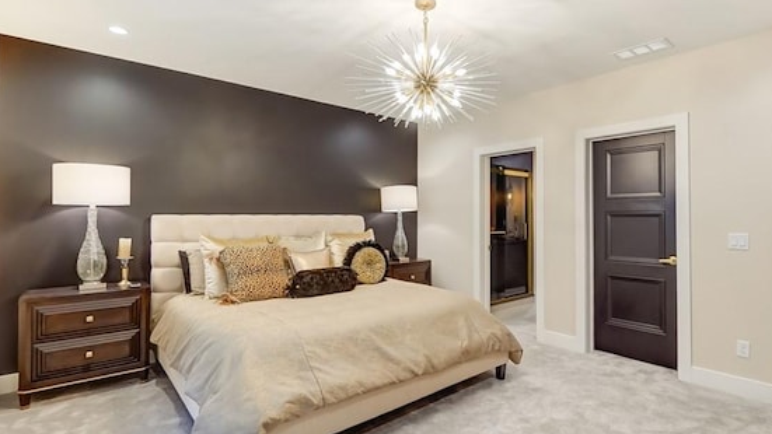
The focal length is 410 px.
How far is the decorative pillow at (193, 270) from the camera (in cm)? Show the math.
Opposite edges: (189, 247), (197, 294)
Physical size ≈ 39.1 cm
Apparent size = √((197 − 189)² + (294 − 247)²) = 48 px
Depth = focal length × physical size ÷ apparent size = 410 × 39.1 ÷ 48 = 334.0 cm
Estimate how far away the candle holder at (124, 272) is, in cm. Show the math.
Opposite edges: (124, 257), (124, 287)
Physical size ≈ 23.1 cm
Apparent size = 287 − 257 = 30 px
Depth = focal length × physical size ÷ apparent size = 410 × 23.1 ÷ 30 = 315.7 cm
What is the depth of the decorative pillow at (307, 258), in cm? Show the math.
Opposite edges: (291, 261), (330, 256)
Physical size ≈ 33.5 cm
Apparent size = √((330 − 291)² + (261 − 256)²) = 39 px
Depth = focal length × physical size ÷ apparent size = 410 × 33.5 ÷ 39 = 352.2 cm
